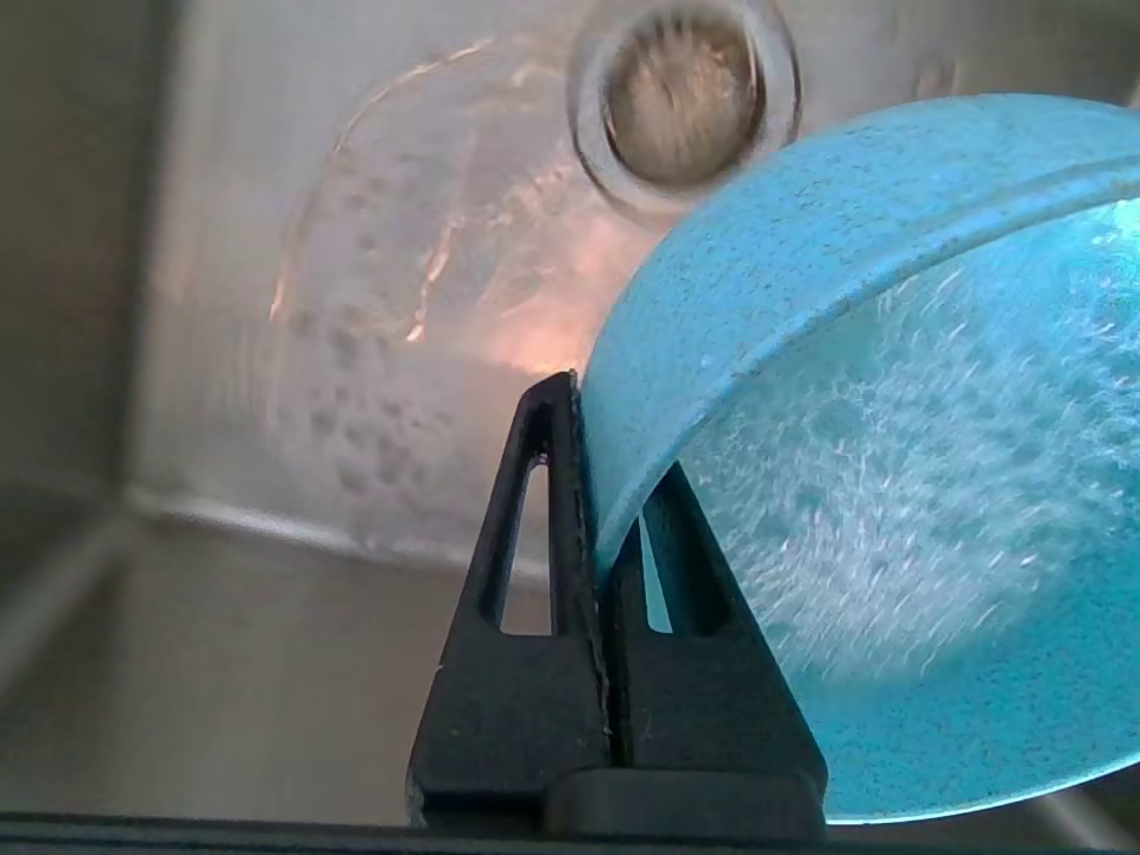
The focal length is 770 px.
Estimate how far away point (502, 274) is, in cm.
39.8
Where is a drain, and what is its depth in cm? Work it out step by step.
Location: (684, 78)
Opposite edges: (570, 109), (797, 109)
Apparent size = 797 − 570 = 227 px
True size ≈ 11.6 cm
Depth = focal length × true size / apparent size = 770 × 11.6 / 227 = 39.3 cm
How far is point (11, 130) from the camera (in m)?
0.237
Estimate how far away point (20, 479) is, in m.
0.300
